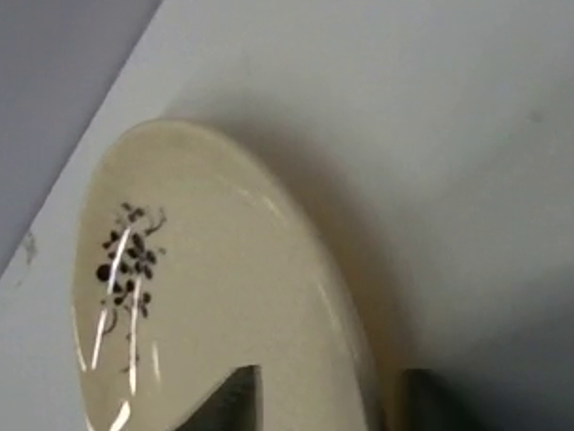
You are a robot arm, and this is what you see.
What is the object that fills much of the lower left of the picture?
a plate
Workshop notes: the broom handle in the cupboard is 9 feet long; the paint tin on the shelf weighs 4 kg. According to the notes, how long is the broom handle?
The broom handle is 9 feet long.
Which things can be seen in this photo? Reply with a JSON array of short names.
["cream plate with a dark floral design", "pale surface", "dark gripper fingertips"]
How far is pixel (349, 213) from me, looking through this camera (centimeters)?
That's 15 cm.
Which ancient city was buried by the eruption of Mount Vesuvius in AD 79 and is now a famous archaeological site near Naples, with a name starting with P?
The city was Pompeii.
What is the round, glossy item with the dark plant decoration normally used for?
serving food
